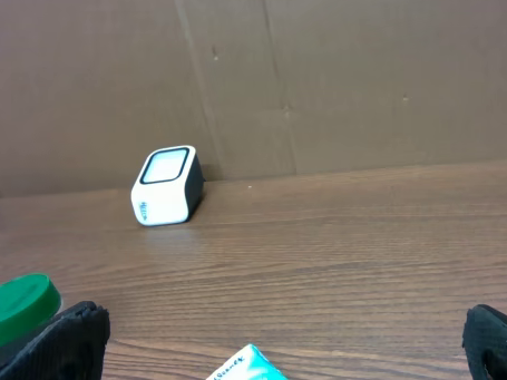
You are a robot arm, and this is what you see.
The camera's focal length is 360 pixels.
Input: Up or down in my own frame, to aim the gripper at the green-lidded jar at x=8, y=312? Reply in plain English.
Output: Go down.
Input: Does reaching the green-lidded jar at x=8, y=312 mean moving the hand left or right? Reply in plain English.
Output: Confirmed: left.
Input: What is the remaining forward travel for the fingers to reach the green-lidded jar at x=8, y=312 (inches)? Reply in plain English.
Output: It's 5.9 inches.
